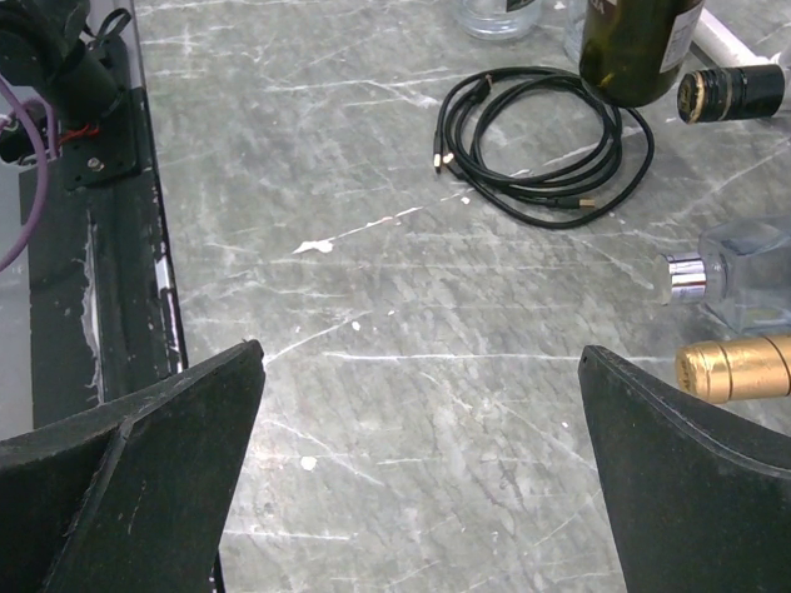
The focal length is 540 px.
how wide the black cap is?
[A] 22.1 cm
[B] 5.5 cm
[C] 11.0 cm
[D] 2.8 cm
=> D
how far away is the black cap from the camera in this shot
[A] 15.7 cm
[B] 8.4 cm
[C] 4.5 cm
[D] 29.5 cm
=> D
